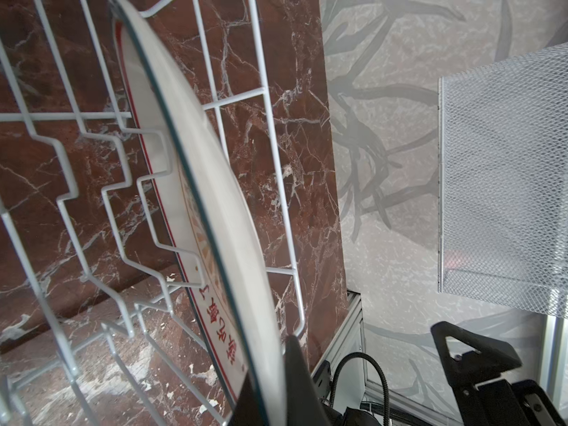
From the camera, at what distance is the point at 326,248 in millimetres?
515

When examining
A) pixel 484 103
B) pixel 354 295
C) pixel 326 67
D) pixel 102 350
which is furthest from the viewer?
pixel 354 295

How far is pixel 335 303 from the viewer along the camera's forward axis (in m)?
0.559

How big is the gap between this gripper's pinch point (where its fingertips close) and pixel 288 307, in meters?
0.333

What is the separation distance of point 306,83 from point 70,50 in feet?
1.120

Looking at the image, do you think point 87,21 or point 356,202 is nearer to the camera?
point 87,21

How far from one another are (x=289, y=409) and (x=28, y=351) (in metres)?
0.210

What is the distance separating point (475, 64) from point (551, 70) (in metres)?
0.101

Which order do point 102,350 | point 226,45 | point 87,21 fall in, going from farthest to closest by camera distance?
point 226,45, point 102,350, point 87,21

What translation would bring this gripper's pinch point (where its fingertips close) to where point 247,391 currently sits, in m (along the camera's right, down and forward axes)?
(-0.007, -0.004, -0.028)

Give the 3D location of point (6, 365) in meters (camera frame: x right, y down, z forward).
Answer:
(-0.184, 0.094, 0.155)

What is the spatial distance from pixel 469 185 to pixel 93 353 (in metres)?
0.592

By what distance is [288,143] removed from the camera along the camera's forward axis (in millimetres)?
396

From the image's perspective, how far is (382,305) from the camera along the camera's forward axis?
65.3 centimetres

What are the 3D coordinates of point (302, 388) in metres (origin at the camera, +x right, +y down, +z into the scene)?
(0.005, 0.045, 0.066)

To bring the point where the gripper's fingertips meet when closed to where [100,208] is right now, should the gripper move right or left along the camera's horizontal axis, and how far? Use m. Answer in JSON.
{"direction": "left", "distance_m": 0.147}

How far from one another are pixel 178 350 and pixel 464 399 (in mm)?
290

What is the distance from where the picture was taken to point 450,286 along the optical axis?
503 mm

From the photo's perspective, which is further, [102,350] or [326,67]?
[326,67]

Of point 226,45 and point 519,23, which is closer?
point 226,45

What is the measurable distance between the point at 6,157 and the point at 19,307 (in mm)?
94

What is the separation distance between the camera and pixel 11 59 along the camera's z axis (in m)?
0.151

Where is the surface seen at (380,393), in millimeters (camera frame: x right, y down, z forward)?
(287, 501, 718)

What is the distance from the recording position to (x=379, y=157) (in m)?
0.549

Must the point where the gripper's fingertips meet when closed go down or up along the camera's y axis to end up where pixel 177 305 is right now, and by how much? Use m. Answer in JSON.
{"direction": "down", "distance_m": 0.040}

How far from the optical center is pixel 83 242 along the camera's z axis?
0.606ft

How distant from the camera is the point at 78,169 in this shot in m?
0.180
